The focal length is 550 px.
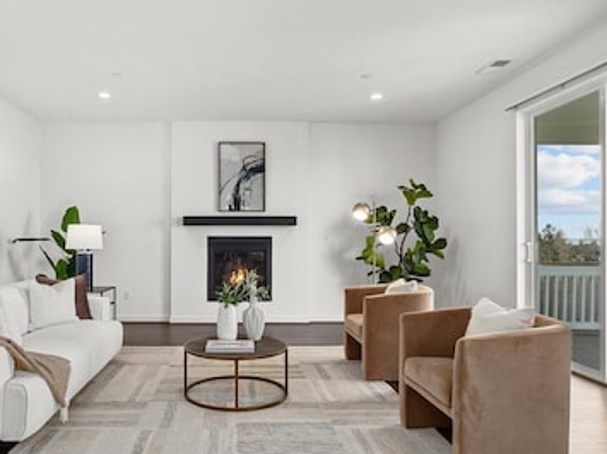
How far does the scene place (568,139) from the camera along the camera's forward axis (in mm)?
5021

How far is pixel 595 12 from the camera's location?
4019 mm

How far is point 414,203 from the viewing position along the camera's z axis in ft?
24.3

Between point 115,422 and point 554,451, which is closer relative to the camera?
point 554,451

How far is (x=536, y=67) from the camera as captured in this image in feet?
17.0

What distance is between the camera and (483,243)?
6254 mm

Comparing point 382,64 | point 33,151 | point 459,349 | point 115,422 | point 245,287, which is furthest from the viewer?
point 33,151

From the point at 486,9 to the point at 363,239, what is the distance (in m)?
4.00

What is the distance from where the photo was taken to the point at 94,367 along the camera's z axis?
377 centimetres

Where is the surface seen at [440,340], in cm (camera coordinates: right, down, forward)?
(80, 68, 338)

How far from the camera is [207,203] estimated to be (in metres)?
7.15

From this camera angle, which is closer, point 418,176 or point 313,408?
point 313,408

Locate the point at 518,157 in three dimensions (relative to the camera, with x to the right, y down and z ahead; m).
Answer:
(2.03, -0.66, 5.56)

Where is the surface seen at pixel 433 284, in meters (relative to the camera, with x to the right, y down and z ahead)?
(1.69, 0.77, 7.53)

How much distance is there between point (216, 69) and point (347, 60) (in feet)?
3.85

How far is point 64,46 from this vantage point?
4272 mm

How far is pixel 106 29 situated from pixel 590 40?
3.63 metres

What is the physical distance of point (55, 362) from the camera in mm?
3032

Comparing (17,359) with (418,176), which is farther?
(418,176)

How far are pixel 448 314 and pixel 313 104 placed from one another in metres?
3.69

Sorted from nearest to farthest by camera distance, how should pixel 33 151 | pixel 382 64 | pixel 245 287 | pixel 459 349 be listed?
pixel 459 349, pixel 245 287, pixel 382 64, pixel 33 151

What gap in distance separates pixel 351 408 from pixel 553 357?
1.42 metres

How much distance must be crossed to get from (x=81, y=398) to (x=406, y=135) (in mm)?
5549
